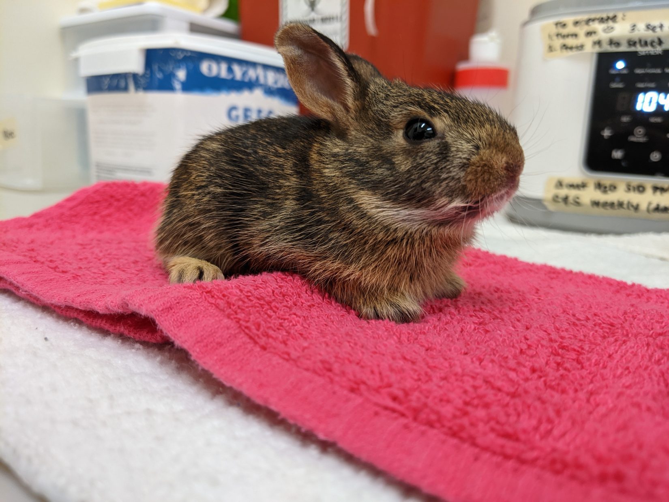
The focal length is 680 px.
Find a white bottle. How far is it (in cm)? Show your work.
Location: (483, 72)
Edge pixels: (479, 33), (489, 105)
Size in pixels = √((489 - 479)² + (105 - 33)²) = 73 px
Real size ≈ 6.3 cm
Depth = focal length · real size / size in pixels = 680 · 6.3 / 73 = 58.7 cm
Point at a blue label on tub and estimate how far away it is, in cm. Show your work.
Location: (196, 75)
Edge pixels: (88, 77), (287, 77)
Size in pixels = 287 - 88 = 199 px
Real size ≈ 16.5 cm
Depth = focal length · real size / size in pixels = 680 · 16.5 / 199 = 56.4 cm
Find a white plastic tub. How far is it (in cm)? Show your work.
Location: (171, 97)
Edge pixels: (89, 120), (284, 69)
Size in pixels = √((284 - 89)² + (120 - 69)²) = 202 px
Real size ≈ 16.9 cm
Depth = focal length · real size / size in pixels = 680 · 16.9 / 202 = 56.9 cm
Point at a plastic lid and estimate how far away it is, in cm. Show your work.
Location: (136, 45)
Edge pixels: (72, 55), (273, 49)
Size in pixels = √((273 - 72)² + (55 - 49)²) = 201 px
Real size ≈ 16.7 cm
Depth = focal length · real size / size in pixels = 680 · 16.7 / 201 = 56.5 cm
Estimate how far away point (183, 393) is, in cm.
30.5
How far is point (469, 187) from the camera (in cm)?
33.7
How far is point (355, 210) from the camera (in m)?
0.36
